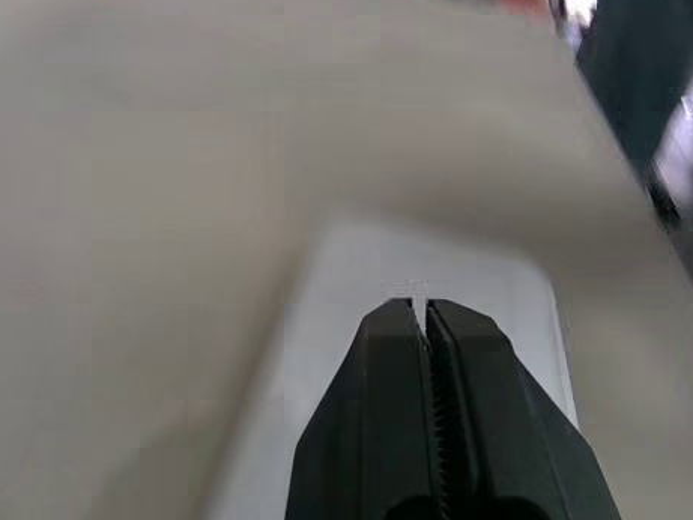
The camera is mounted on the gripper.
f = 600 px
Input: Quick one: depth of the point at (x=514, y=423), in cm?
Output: Around 6.6 cm
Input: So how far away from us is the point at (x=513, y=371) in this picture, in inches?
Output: Around 2.9 in
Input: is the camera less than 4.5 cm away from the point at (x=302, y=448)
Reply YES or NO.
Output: NO
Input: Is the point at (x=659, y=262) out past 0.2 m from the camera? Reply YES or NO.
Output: YES
